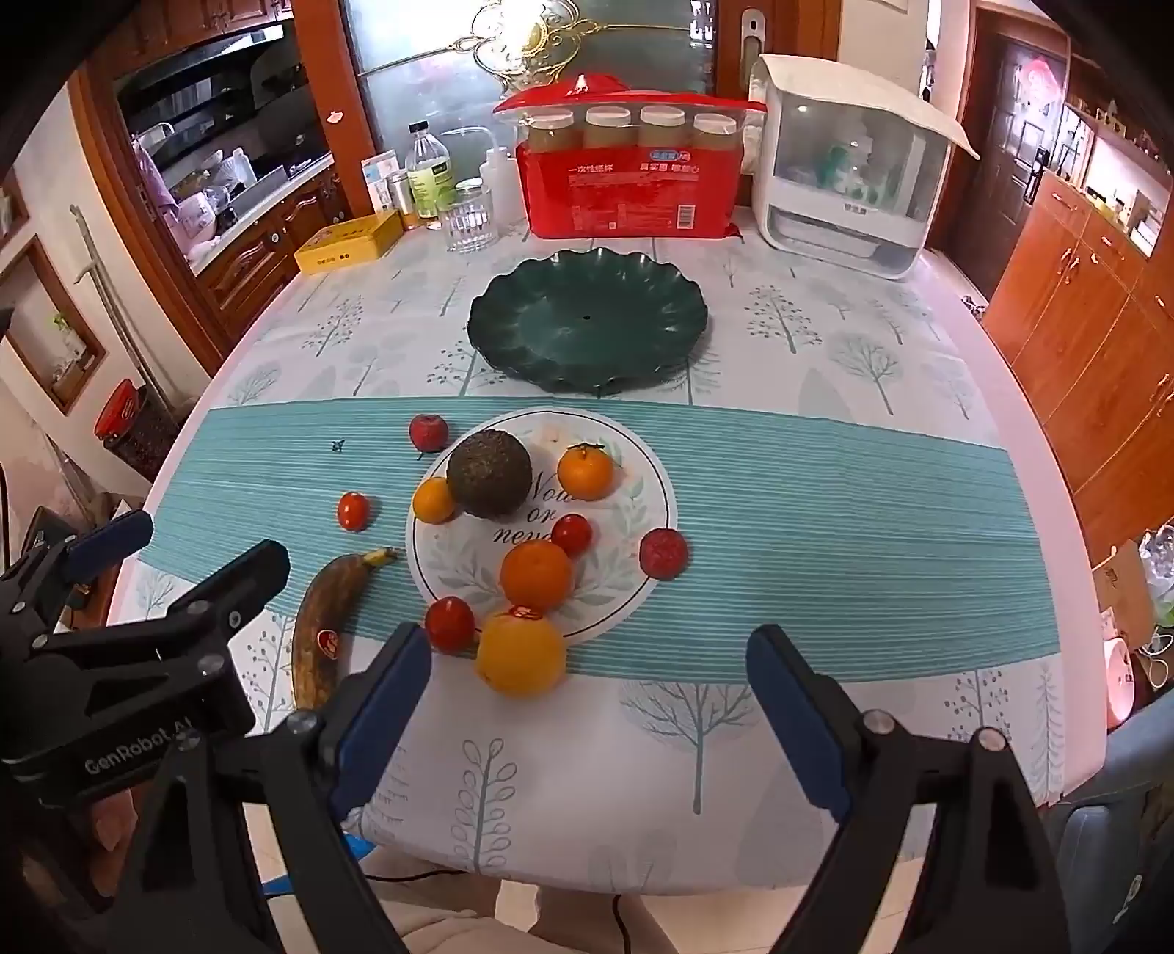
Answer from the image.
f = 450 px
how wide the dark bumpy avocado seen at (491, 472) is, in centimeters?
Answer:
5.9 cm
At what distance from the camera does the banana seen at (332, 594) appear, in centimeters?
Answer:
27.5 cm
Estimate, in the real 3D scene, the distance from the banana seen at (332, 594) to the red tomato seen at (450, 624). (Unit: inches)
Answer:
3.8 in
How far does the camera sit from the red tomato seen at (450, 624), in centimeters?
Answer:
26.6 cm
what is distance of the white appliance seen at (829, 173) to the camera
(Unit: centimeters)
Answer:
44.5 cm
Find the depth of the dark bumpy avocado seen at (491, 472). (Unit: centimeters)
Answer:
29.1 cm
